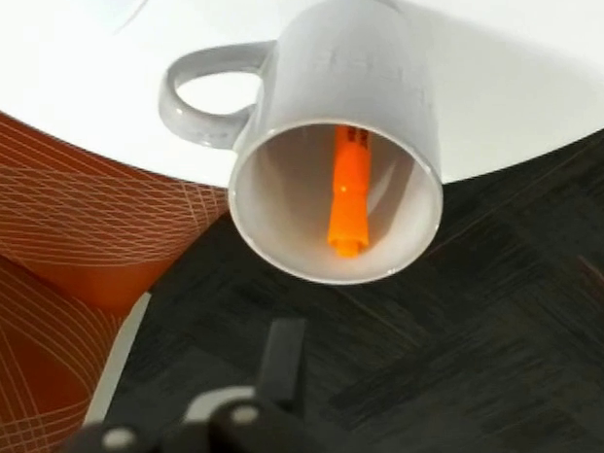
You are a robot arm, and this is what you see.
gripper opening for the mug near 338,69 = 0.093 m.
